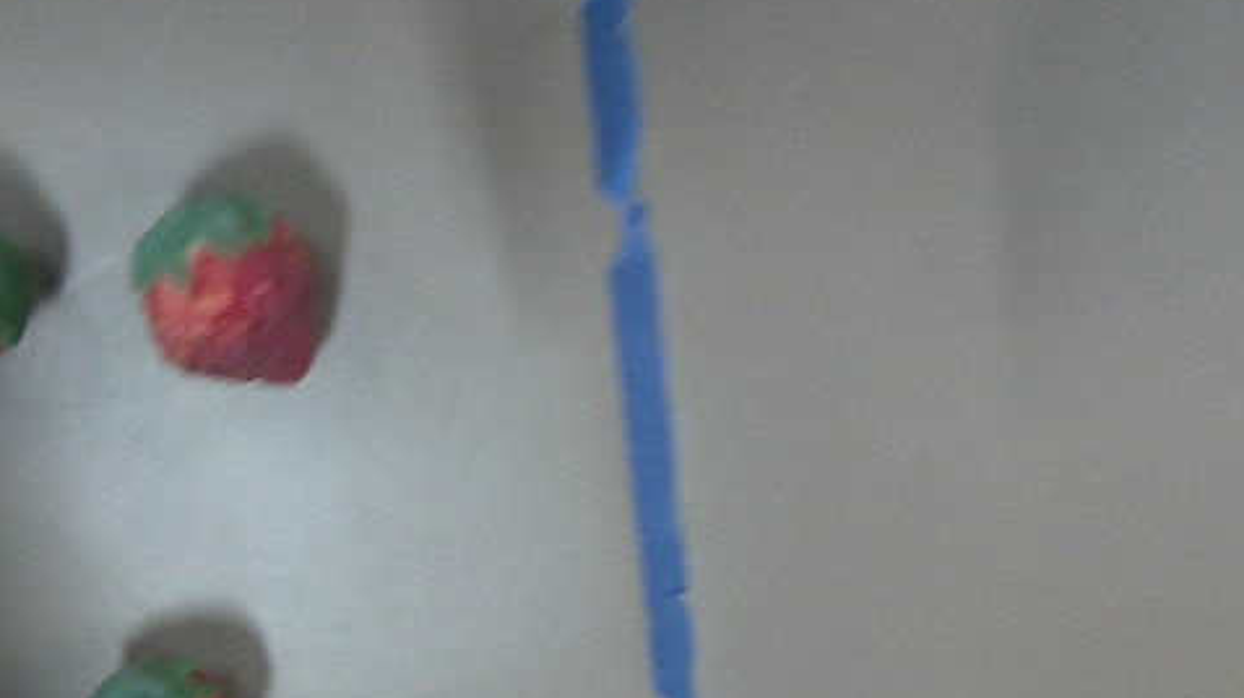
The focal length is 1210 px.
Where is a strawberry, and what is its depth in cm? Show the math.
Pixel: (222, 272)
Edges: (226, 196), (226, 378)
Size in pixels = 378 − 196 = 182 px
Actual size ≈ 3.3 cm
Depth = focal length × actual size / size in pixels = 1210 × 3.3 / 182 = 21.9 cm
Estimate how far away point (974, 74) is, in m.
0.228
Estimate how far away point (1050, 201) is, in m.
0.235
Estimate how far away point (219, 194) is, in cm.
23.2
